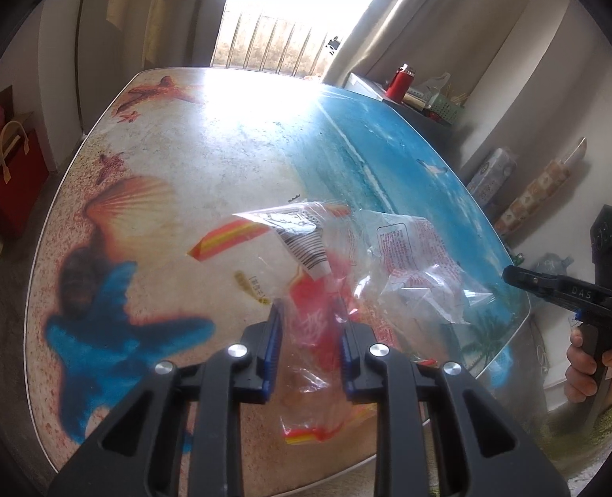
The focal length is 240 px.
What's the straight distance from the surface at (258, 444) over to the surface at (177, 381)?
[a] 17.3 centimeters
[b] 11.3 centimeters
[c] 26.6 centimeters
[d] 7.4 centimeters
d
Which sits in front relative to the camera, the surface at (177, 381) or the surface at (417, 58)?
[a] the surface at (177, 381)
[b] the surface at (417, 58)
a
How far back from the lens is the surface at (113, 220)?
[a] 13.9 centimeters
[b] 29.7 centimeters
a
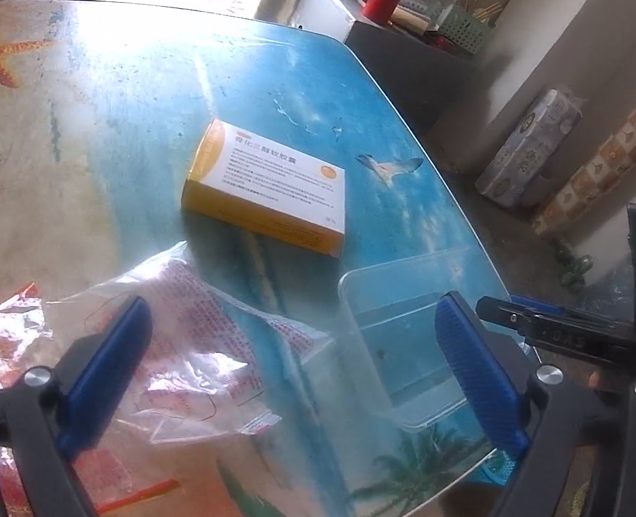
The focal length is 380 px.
What's the straight distance from the surface at (514, 121) over to the surface at (2, 325)?
[a] 106.8 centimeters
[b] 233.2 centimeters
[c] 157.8 centimeters
c
Which sits in front relative to the camera, the surface at (65, 15) or the surface at (559, 64)?
[a] the surface at (559, 64)
[b] the surface at (65, 15)
b
How far back from the lens is the surface at (27, 38)?
[a] 25.3 centimeters
[b] 50.6 centimeters
a
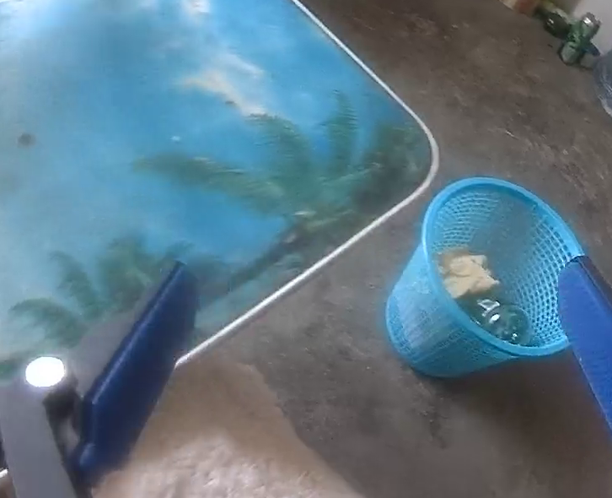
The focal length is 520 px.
What's the straight distance from the surface at (577, 5) over to the surface at (231, 433)?
[a] 174.6 centimeters
[b] 487.1 centimeters
[c] 291.6 centimeters
a
Which sits in front relative to the camera, the surface at (231, 433) or the surface at (419, 82)?
[a] the surface at (419, 82)
[b] the surface at (231, 433)
b
How far back from the lens is the surface at (345, 203)?
[a] 24.0 centimeters
[b] 11.4 centimeters
[c] 2.6 centimeters
[d] 5.4 centimeters
a
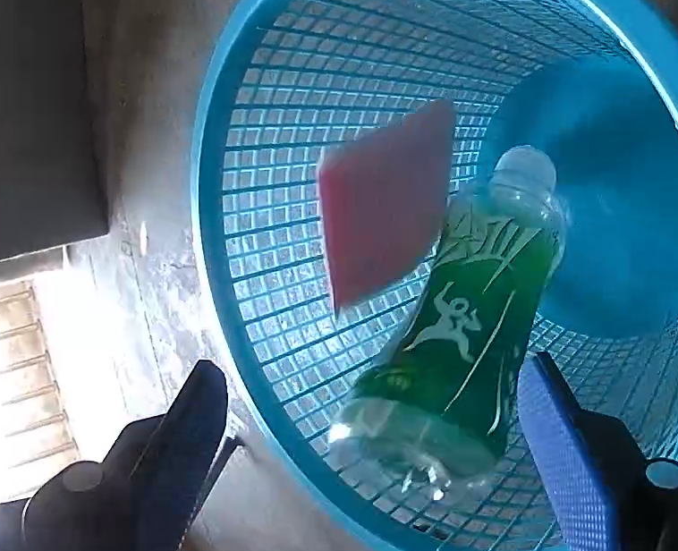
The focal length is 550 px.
What's the straight distance from the surface at (359, 54) over to the surface at (100, 272)?
[a] 182.6 centimeters
[b] 65.3 centimeters
[c] 109.2 centimeters
[d] 305.3 centimeters
c
Which sits in front relative to the camera, the surface at (359, 54) or the surface at (351, 346)?
[a] the surface at (359, 54)
[b] the surface at (351, 346)
a
How far back from the lens is the surface at (598, 472)?
[a] 7.7 centimeters
[b] 3.8 centimeters
a
